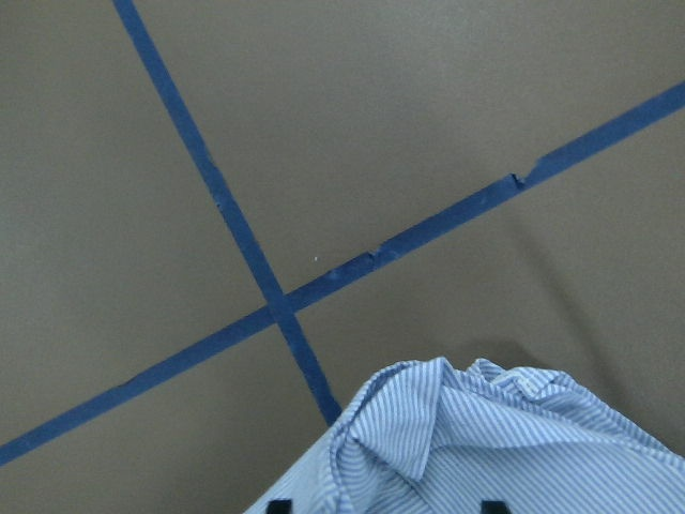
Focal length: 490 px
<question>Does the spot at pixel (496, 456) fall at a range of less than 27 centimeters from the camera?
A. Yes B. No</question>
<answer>A</answer>
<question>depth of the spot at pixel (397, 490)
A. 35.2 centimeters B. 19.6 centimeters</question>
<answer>B</answer>
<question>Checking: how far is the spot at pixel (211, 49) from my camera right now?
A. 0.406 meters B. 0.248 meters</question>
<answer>B</answer>
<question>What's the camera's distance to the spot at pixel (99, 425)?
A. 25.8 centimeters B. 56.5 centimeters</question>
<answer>A</answer>
